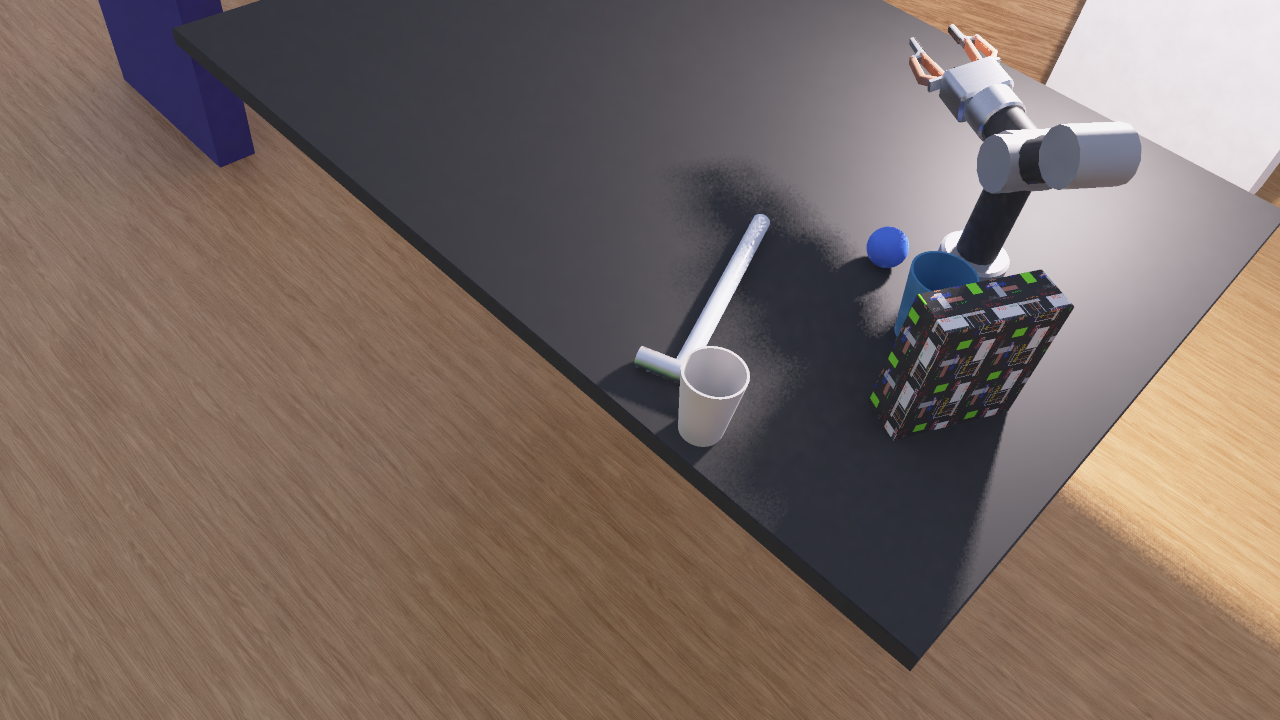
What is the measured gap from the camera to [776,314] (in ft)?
4.118

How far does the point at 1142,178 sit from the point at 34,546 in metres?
2.115

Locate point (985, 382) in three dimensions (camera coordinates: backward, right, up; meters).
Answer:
(-1.109, 0.396, -0.026)

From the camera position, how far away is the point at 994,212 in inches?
49.18

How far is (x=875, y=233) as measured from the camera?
1315 millimetres

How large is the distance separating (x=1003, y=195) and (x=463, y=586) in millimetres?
1257

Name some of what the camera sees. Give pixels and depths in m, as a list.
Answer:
- ball (887, 247): 1.298 m
- box (967, 352): 1.042 m

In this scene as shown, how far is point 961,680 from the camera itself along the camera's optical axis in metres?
1.910

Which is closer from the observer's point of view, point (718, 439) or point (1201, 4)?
point (718, 439)

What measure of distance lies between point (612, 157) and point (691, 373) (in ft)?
1.596

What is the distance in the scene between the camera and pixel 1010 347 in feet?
3.504

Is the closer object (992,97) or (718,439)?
(718,439)

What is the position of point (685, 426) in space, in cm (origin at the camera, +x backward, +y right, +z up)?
(-108.3, 5.1, -7.5)

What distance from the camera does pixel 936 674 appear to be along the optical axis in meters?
1.912

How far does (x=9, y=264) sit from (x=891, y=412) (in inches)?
87.33

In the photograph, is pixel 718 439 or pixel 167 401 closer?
pixel 718 439

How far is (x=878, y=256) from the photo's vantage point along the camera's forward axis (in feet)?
4.291

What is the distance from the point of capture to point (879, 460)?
1115 mm
